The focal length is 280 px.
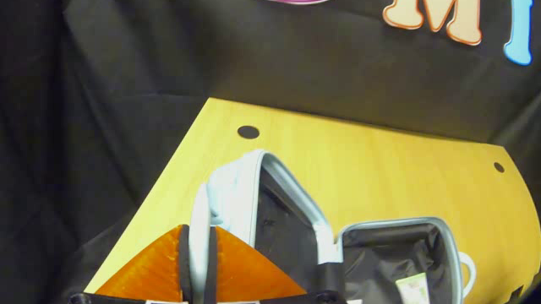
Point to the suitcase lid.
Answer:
(283, 212)

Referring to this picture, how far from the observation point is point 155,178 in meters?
0.895

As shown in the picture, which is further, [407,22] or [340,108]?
[340,108]

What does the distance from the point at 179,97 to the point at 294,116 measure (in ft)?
1.082

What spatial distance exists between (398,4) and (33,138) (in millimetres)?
902

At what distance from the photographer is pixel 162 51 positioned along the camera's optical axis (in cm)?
61.8

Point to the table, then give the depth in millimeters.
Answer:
(389, 176), 589 millimeters

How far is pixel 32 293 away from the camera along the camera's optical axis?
1.331 feet

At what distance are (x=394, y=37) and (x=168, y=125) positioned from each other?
26.74 inches

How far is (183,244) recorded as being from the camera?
4.60 inches

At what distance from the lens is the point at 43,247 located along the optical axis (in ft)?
1.606

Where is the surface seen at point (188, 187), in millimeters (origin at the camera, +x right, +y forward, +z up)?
(-145, 474, -75)

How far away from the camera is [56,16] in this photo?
1.314 feet

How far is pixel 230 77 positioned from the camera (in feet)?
2.209

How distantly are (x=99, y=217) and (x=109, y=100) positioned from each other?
0.464 meters

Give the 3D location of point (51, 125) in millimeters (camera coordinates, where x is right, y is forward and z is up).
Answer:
(-523, 497, 57)

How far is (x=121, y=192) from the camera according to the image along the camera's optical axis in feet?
2.804

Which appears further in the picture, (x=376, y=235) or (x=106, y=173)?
(x=106, y=173)

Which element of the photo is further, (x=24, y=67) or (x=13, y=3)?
(x=24, y=67)
